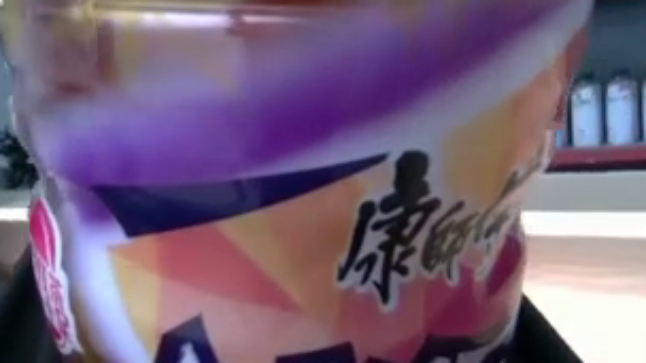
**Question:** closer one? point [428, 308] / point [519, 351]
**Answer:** point [428, 308]

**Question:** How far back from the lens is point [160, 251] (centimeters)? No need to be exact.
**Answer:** 6

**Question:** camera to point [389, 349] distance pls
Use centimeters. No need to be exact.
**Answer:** 7

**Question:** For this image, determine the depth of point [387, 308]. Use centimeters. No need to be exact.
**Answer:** 7

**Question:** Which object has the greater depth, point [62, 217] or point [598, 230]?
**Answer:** point [598, 230]

